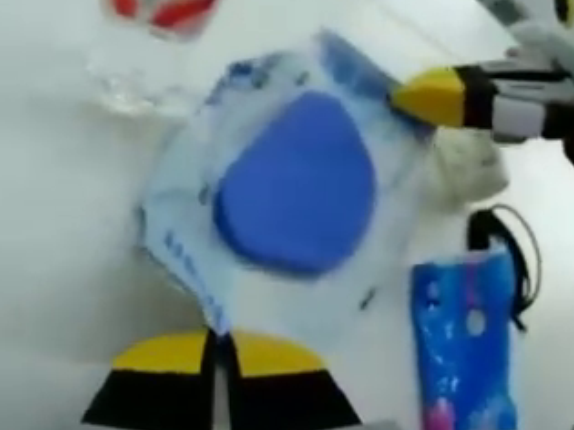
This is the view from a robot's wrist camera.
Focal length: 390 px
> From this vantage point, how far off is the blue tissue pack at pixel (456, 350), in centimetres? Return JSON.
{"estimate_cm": 22.3}
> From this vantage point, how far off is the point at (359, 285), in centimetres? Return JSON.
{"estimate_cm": 21.4}
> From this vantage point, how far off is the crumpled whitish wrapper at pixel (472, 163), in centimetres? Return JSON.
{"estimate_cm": 29.6}
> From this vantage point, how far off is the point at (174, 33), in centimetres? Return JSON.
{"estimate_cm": 14.1}
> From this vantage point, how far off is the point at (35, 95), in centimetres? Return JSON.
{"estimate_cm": 15.9}
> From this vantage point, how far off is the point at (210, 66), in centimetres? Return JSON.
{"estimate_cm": 23.3}
